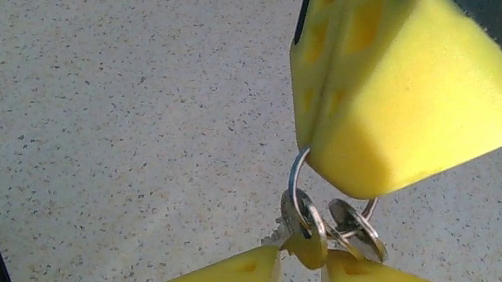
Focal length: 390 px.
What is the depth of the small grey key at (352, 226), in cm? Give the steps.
True size ~ 1.6 cm
Opposite edges: (329, 203), (385, 259)
Size in pixels = sqrt((385 - 329)**2 + (259 - 203)**2) = 79 px
Depth = focal length * true size / size in pixels = 390 * 1.6 / 79 = 7.9 cm
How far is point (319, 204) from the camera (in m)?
0.335
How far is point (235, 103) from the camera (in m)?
0.377
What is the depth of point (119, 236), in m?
0.278
